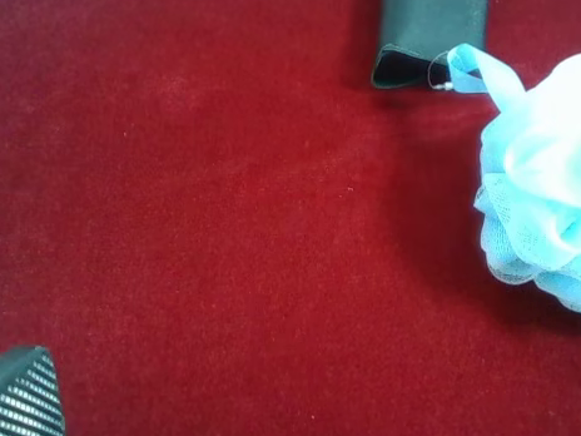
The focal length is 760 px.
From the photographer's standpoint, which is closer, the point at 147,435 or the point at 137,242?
the point at 147,435

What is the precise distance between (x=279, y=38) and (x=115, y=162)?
13.8cm

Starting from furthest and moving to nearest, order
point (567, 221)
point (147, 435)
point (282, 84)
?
point (282, 84) > point (147, 435) > point (567, 221)

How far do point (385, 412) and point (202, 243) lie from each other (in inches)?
5.31

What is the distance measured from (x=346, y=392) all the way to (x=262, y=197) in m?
0.124

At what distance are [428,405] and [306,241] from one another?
11.0 cm

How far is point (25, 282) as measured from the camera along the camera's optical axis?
0.413 m

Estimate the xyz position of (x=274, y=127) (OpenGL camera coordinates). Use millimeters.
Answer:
(-9, 55, -464)

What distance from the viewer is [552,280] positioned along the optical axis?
0.350 metres

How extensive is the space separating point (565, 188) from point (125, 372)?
0.225m

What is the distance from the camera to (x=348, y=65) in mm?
490

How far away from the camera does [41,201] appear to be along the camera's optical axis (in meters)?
0.441

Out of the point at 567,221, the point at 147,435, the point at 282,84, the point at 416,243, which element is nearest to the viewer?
the point at 567,221

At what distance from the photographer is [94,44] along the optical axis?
1.664 feet

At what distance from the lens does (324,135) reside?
1.507ft

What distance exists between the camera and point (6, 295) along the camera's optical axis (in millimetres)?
410

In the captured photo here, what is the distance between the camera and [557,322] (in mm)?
387

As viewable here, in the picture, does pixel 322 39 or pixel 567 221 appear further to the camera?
pixel 322 39

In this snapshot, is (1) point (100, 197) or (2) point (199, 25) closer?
(1) point (100, 197)

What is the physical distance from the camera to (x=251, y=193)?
0.438 metres

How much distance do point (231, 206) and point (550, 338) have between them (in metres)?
0.186

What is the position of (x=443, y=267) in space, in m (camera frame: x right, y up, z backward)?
(0.083, -0.027, -0.408)

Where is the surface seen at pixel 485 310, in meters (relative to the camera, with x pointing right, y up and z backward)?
(0.101, -0.048, -0.393)
